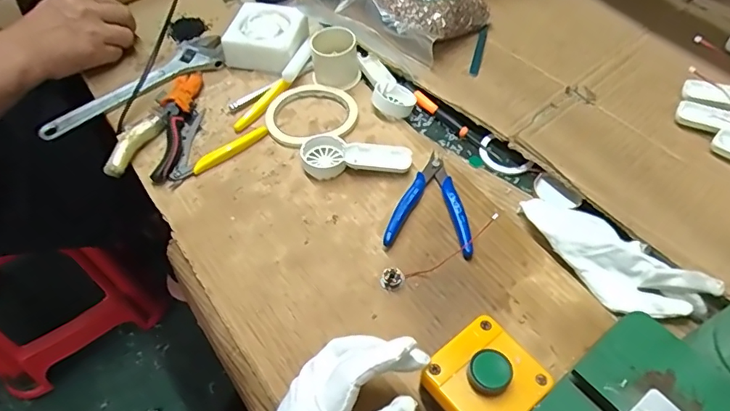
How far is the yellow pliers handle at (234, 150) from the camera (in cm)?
54.4
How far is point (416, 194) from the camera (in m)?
0.484
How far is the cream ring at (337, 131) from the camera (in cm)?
56.4
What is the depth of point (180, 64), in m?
0.584
